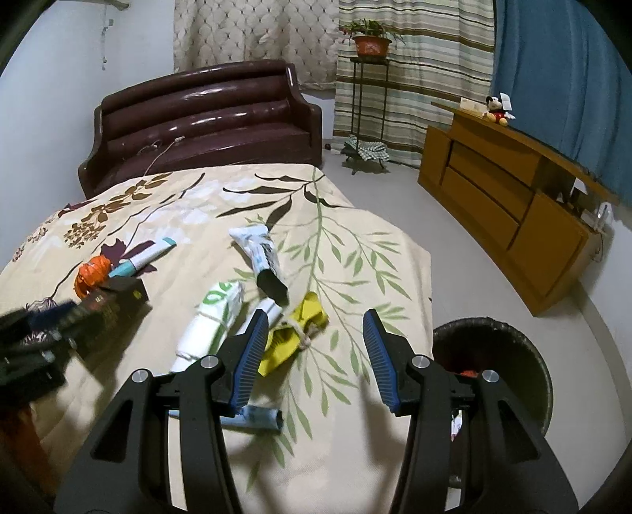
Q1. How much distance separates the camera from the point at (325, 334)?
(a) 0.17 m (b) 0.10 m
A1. (a)

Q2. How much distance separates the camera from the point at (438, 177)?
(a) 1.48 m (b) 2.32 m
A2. (a)

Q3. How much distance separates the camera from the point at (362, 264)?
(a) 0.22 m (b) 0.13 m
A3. (a)

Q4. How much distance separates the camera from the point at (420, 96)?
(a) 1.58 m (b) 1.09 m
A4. (a)

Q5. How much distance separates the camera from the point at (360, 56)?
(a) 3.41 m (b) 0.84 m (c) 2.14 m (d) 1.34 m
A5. (d)

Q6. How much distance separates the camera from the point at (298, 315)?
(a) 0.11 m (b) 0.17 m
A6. (b)

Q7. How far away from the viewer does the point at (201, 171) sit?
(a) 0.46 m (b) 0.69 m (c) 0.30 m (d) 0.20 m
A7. (a)

